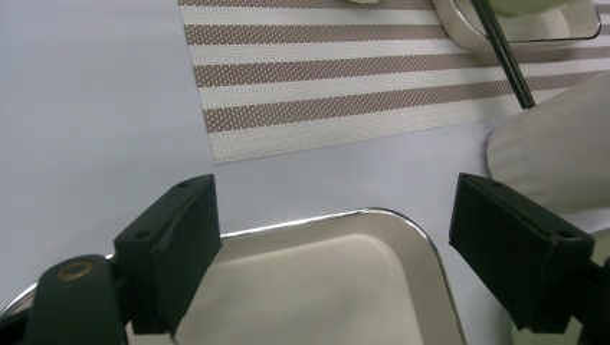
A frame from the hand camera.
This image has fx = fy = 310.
[request] What's the z-distance of the spot at pixel (553, 308) from the camera, in cm? Round it. Number only.
[reply] 7
[request] Give me the range from the camera to the spot at pixel (55, 38). I need it in cm. Round it. Number only.
[reply] 13
[request] Of the spot at pixel (389, 29) and the spot at pixel (148, 316), is the latter farther from the camera?
[reply] nope
[request] Depth estimate for the spot at pixel (43, 243), please. I need it in cm. Round it. Number only.
[reply] 11
